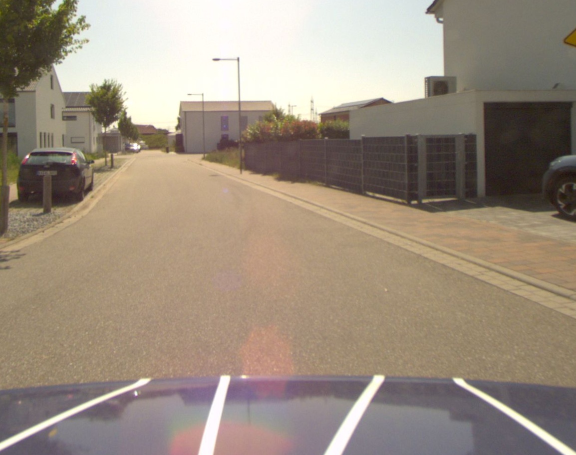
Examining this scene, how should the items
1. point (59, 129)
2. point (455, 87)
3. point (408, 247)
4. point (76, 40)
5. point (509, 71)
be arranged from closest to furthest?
point (408, 247)
point (76, 40)
point (509, 71)
point (455, 87)
point (59, 129)

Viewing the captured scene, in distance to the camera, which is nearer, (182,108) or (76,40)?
(76,40)

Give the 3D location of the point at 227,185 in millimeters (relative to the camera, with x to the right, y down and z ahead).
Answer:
(-2331, -1605, 16917)

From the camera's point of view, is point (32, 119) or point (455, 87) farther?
point (32, 119)

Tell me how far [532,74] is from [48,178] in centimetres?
1309

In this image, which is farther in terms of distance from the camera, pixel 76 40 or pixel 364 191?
pixel 364 191

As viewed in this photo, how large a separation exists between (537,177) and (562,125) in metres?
1.32

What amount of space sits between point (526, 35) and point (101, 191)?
14.0 metres

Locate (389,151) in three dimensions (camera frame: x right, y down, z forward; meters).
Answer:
(2.21, -1.75, 10.49)

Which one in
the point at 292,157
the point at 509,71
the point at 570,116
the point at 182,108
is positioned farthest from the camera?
the point at 182,108

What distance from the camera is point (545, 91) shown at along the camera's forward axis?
12.2 m

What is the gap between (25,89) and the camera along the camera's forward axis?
322 inches

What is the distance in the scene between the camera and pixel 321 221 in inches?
369

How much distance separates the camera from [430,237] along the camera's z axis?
7605 mm

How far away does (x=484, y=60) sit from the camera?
13.9 meters

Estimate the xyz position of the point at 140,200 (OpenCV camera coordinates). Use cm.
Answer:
(-449, -81, 1321)

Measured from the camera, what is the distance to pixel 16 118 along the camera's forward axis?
3357 centimetres

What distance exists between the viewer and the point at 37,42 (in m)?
7.69

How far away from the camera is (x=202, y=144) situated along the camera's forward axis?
64.4 m

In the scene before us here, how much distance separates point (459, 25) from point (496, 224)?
29.7ft

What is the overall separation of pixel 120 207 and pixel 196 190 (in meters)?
3.84

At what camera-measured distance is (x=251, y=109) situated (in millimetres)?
65584

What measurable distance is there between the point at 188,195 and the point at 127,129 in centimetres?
5175
